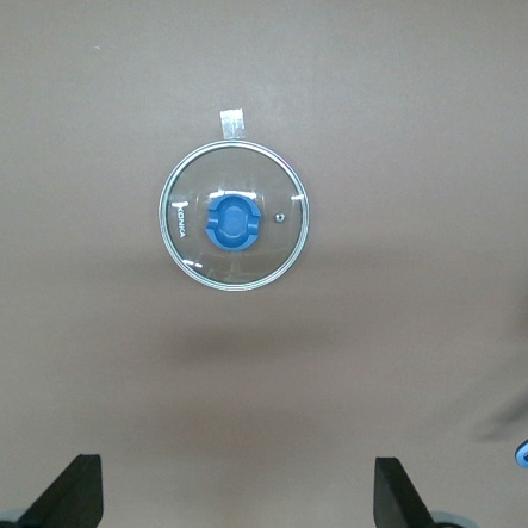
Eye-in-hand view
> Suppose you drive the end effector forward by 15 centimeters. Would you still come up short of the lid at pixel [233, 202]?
Yes.
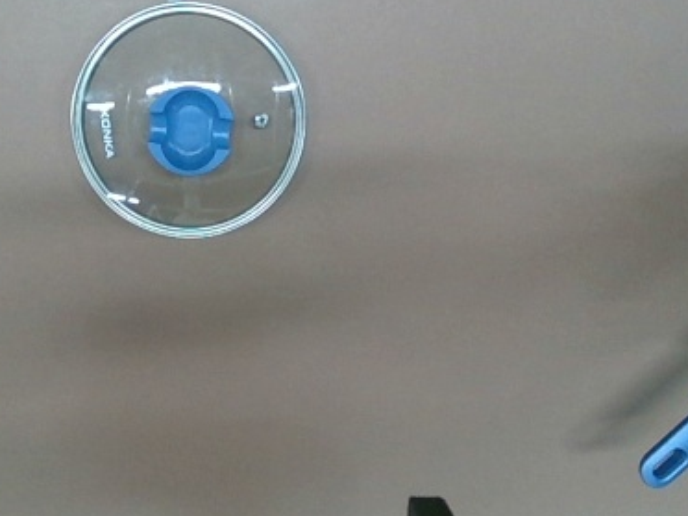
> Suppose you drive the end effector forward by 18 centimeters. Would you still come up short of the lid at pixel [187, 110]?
Yes.
